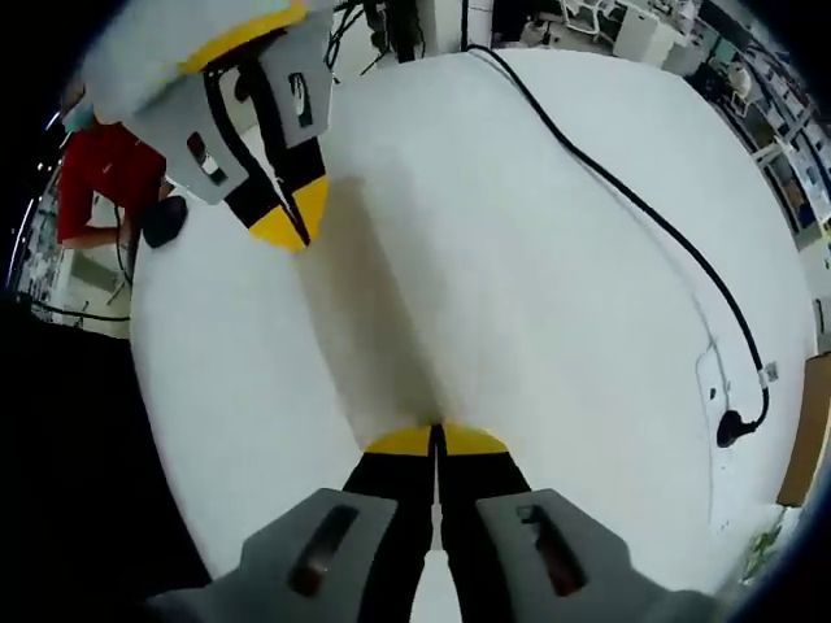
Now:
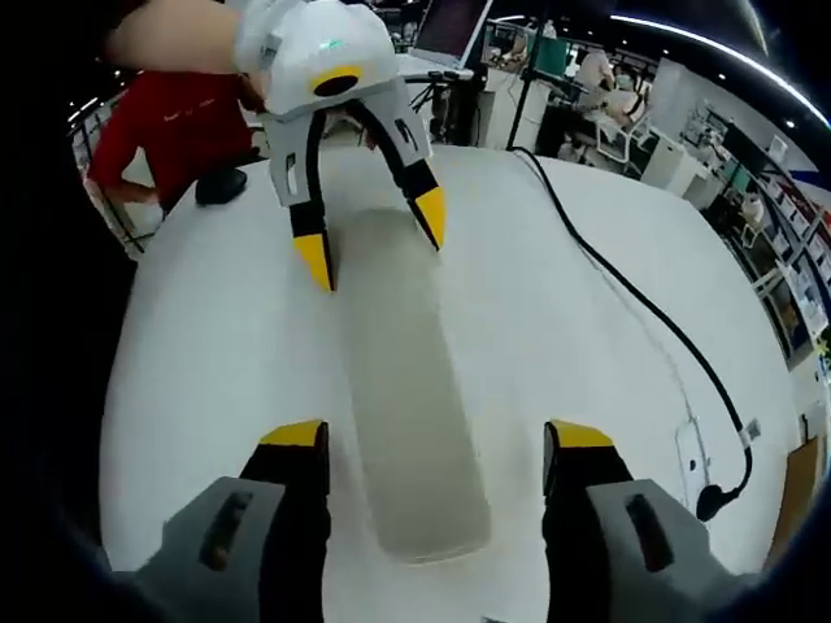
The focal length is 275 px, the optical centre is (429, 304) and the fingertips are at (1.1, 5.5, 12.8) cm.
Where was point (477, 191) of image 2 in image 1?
[436, 111]
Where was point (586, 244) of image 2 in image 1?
[575, 149]
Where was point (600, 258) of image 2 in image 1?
[594, 164]
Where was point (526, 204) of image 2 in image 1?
[498, 111]
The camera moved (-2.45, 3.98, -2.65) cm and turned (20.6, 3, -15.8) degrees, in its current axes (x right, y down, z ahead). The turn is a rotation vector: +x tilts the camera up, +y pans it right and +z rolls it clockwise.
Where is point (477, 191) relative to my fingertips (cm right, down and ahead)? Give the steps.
Same point in image 1: (436, 111)
Lens distortion: too large to triangulate
Depth ≈ 29.8 cm
Right of the camera ≈ 5.5 cm
Down from the camera ≈ -13.1 cm
From the fingertips = (right, down, depth) - fingertips = (5.5, -13.1, 29.8) - (1.1, 5.5, 12.8) = (4.4, -18.6, 17.0) cm
Would closing now pinch that exact spot? no
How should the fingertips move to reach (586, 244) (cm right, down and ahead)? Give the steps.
Same point in image 1: (575, 149)
Lens distortion: too large to triangulate
Depth ≈ 24.7 cm
Right of the camera ≈ 16.2 cm
Down from the camera ≈ -6.2 cm
From the fingertips = (right, down, depth) - fingertips = (16.2, -6.2, 24.7) - (1.1, 5.5, 12.8) = (15.1, -11.7, 11.9) cm
Would closing now pinch that exact spot? no
